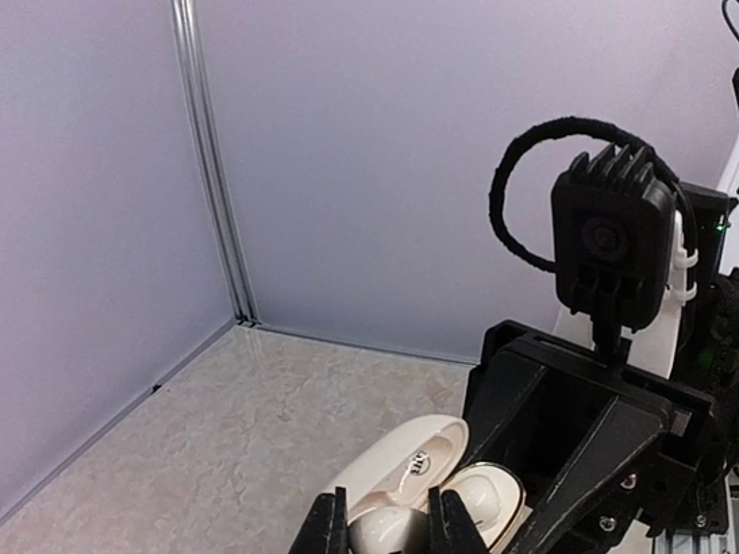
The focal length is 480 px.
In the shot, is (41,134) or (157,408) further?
(157,408)

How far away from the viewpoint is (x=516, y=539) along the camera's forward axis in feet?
0.347

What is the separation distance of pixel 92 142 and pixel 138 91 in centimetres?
12.0

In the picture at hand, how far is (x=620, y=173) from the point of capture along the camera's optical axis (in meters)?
0.115

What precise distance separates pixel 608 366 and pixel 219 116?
2.507 ft

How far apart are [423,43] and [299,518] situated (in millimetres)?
591

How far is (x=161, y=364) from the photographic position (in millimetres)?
753

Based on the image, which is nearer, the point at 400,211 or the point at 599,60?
the point at 599,60

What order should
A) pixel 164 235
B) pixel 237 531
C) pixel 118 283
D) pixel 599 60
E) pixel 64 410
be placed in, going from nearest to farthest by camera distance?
pixel 237 531
pixel 599 60
pixel 64 410
pixel 118 283
pixel 164 235

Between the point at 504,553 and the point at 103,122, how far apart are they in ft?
2.371

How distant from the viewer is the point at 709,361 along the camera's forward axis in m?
0.221

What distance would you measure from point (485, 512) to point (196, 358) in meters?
0.742

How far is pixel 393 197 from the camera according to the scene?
2.272 ft

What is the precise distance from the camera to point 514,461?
15.4 cm

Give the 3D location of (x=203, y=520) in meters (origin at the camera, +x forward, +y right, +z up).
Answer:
(0.462, -0.186, -0.271)

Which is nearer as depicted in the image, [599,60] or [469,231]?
[599,60]

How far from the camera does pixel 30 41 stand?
0.468 meters

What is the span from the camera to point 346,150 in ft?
2.270

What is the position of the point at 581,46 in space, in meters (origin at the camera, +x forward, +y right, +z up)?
(0.490, 0.254, 0.278)

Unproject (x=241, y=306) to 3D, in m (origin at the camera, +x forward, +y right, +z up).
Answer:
(0.914, -0.252, -0.057)

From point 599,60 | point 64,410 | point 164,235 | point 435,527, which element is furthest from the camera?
point 164,235

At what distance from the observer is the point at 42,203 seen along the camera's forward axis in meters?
0.533

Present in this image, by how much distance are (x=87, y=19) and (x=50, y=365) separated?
1.630 ft
